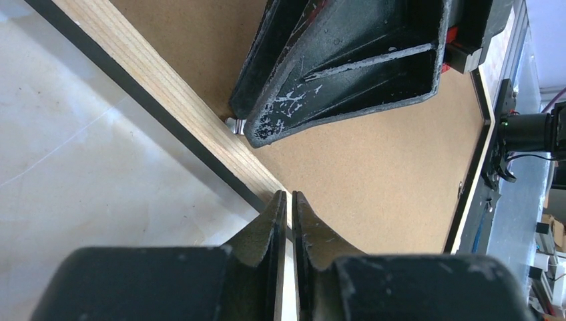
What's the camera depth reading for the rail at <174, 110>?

11.4 centimeters.

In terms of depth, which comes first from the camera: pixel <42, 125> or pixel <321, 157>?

Pixel <42, 125>.

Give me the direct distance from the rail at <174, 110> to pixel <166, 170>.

3.3 centimeters.

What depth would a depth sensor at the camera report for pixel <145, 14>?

11.4 centimeters.

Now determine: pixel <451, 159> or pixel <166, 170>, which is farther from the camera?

Pixel <451, 159>.

